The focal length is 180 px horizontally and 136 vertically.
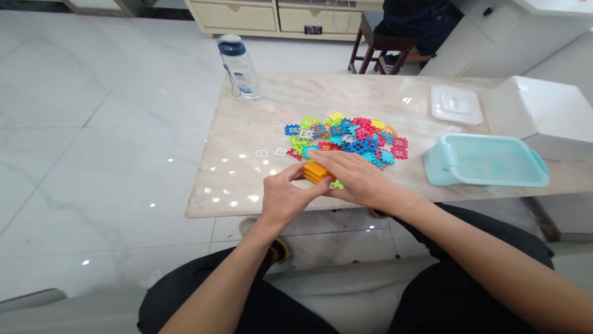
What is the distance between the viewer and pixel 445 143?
386 millimetres

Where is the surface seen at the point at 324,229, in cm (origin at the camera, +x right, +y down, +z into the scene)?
(26.3, 74.2, 163.1)

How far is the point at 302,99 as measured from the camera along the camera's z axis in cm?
62.1

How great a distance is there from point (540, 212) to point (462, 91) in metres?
0.985

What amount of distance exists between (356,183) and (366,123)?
1.285 ft

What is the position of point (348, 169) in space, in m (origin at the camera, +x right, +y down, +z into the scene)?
(0.080, 0.005, 0.260)

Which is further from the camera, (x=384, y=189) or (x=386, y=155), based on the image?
(x=386, y=155)

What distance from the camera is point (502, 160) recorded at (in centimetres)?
41.0

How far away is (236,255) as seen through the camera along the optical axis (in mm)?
277

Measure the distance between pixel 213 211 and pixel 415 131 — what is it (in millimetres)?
683

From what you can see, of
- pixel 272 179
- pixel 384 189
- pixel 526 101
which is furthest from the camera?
pixel 526 101

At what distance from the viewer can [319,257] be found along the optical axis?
31.84 inches

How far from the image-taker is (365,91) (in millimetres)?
639

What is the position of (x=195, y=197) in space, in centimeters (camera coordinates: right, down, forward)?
(-24.9, 9.8, 50.3)

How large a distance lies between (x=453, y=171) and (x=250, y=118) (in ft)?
1.994

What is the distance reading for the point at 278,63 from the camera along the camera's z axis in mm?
1410

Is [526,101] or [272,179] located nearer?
[272,179]

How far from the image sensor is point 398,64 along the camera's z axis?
38.40 inches

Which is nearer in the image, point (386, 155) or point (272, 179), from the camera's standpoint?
point (272, 179)

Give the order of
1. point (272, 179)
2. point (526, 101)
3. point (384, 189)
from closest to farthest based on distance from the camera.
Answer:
point (384, 189)
point (272, 179)
point (526, 101)

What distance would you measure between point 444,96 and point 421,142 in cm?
33.1

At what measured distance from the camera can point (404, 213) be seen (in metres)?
0.240

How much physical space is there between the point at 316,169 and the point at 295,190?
0.184ft
